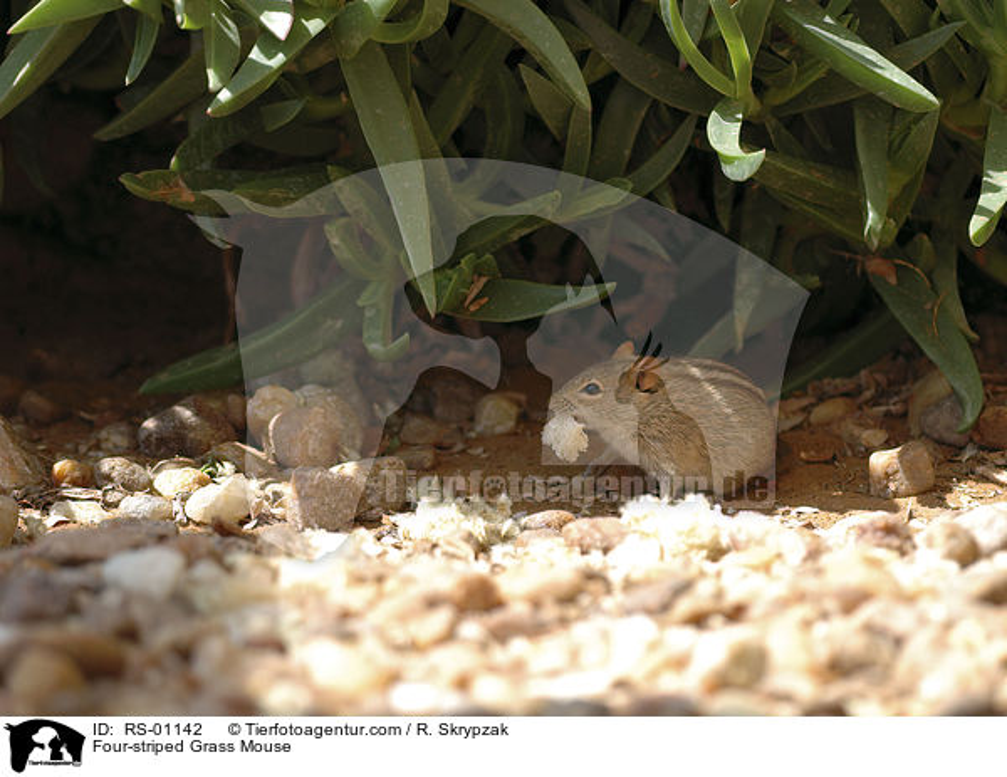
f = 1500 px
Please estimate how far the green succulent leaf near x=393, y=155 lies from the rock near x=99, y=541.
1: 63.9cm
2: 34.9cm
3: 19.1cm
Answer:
3: 19.1cm
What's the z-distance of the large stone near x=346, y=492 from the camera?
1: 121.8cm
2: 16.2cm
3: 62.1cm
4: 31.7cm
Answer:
3: 62.1cm
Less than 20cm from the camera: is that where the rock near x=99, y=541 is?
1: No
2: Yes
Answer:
1: No
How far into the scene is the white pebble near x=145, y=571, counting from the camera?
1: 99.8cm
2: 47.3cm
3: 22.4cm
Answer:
2: 47.3cm
